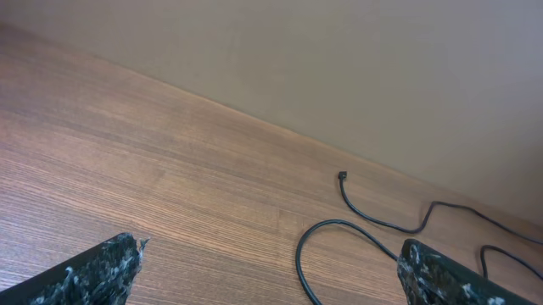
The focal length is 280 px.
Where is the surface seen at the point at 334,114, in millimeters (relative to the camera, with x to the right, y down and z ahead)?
(141, -87, 620)

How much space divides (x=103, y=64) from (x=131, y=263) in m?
0.579

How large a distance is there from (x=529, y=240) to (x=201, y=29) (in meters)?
0.889

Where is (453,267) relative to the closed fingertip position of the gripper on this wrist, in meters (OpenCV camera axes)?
(0.049, -0.004, -0.024)

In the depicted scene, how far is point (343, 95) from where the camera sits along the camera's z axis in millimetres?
597

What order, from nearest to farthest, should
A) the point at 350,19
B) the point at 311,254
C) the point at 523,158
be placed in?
the point at 311,254
the point at 350,19
the point at 523,158

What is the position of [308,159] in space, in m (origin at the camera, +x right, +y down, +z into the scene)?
(0.072, 0.013, 0.550)

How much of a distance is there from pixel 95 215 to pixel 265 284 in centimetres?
18.3

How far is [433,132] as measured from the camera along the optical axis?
636 millimetres

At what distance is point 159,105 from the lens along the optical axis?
49.5 centimetres

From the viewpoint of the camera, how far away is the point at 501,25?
1.713 feet

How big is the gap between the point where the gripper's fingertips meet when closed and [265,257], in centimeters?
23.0

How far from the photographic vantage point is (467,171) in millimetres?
688

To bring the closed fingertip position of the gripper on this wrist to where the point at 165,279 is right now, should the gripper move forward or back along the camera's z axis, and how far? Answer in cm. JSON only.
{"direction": "forward", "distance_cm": 15.0}

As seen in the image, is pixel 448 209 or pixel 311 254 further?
pixel 448 209

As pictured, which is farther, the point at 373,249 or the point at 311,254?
the point at 373,249

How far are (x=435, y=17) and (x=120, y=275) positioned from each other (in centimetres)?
63.5

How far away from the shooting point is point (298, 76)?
579 mm

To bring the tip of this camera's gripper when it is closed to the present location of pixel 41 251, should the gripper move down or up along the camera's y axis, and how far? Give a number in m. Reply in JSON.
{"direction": "down", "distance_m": 0.047}

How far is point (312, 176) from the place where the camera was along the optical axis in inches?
19.80

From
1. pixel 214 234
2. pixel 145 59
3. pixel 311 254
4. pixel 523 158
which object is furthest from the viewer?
pixel 523 158

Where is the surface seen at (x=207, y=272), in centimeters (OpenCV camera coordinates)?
(-6.3, 11.6, 26.6)

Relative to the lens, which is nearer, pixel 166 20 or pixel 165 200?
pixel 165 200

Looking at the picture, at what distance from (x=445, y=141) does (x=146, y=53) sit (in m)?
0.699

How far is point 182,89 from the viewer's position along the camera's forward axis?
59.2 centimetres

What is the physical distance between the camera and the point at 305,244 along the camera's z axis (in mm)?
350

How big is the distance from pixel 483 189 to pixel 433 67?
385 mm
